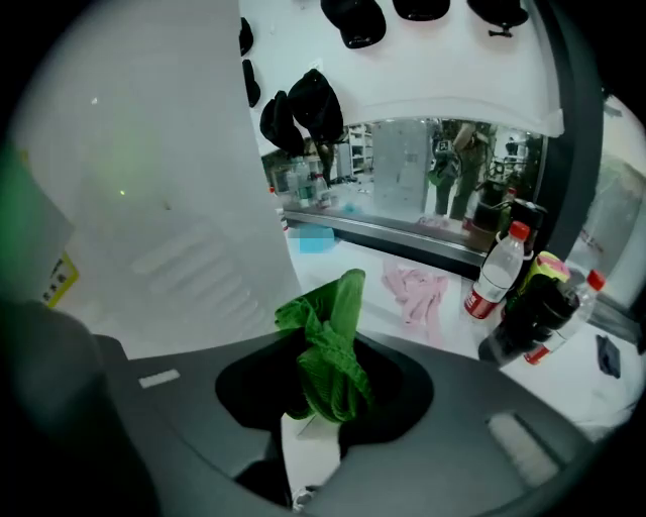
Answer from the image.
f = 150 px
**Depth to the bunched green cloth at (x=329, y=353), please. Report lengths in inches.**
around 3in

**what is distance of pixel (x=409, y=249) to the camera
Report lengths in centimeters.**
around 41cm

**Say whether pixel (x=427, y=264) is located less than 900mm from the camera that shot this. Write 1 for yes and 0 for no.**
1

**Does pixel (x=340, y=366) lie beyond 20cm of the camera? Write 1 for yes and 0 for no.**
0

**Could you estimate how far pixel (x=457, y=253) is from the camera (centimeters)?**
around 35cm

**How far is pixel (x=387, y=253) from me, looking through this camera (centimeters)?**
around 46cm

